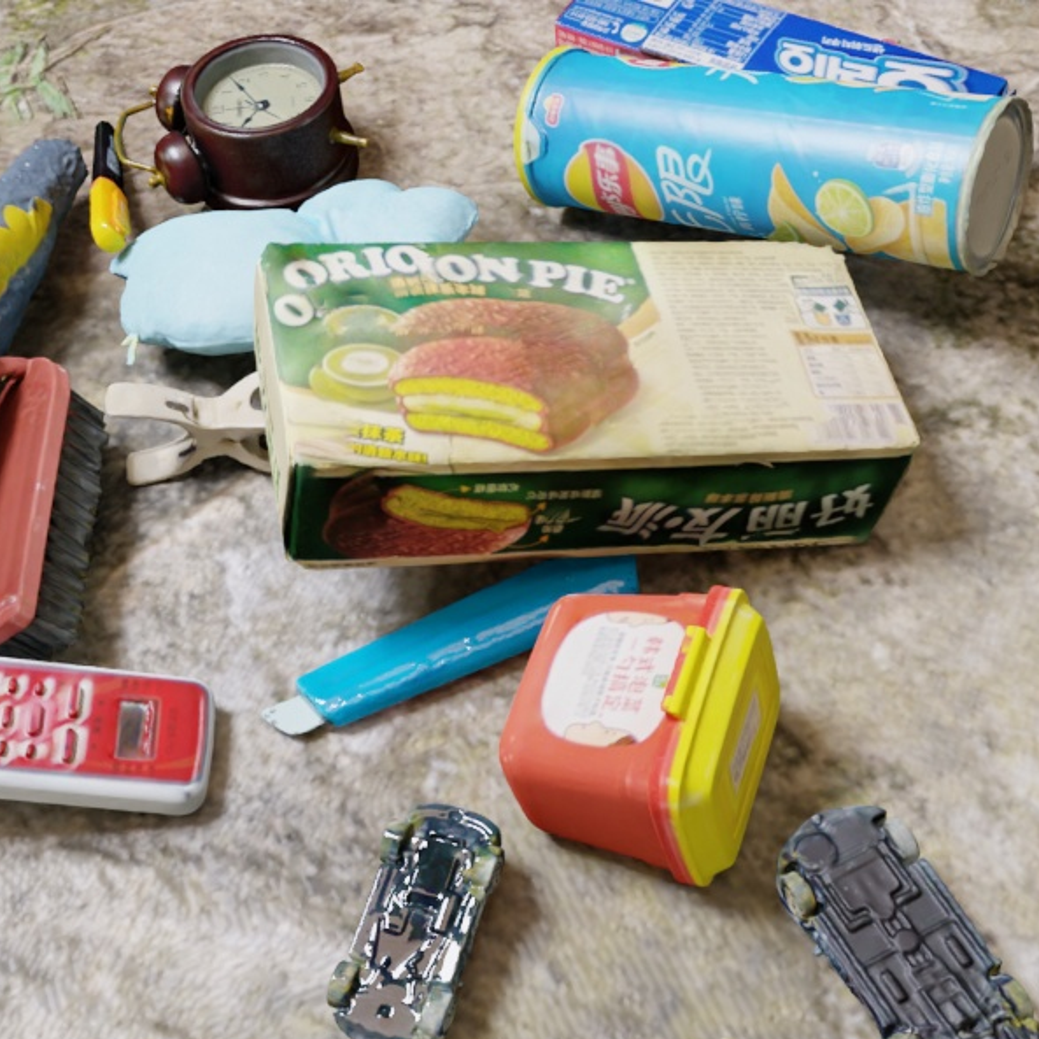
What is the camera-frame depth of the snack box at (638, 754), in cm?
56.6
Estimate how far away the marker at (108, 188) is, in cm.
77.2
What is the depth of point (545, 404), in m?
0.590
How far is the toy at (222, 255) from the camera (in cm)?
72.1
